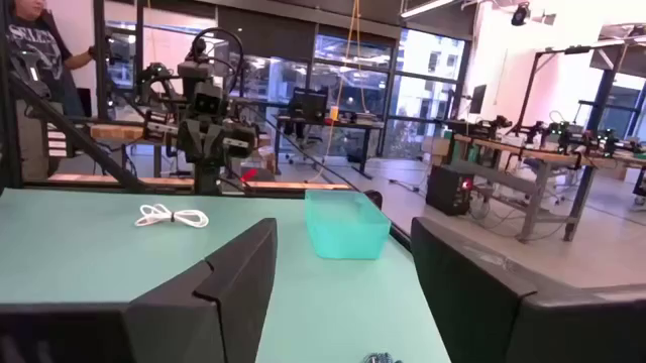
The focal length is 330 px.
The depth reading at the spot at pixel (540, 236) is 3.1 m.
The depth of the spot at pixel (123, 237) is 0.5 m.
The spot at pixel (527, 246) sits 2.8 m from the camera.
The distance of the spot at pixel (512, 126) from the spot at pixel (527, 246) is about 1.5 m.
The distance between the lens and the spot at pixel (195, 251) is 0.5 m.
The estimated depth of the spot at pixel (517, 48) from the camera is 4.8 m.
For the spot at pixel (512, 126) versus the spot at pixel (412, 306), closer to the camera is the spot at pixel (412, 306).
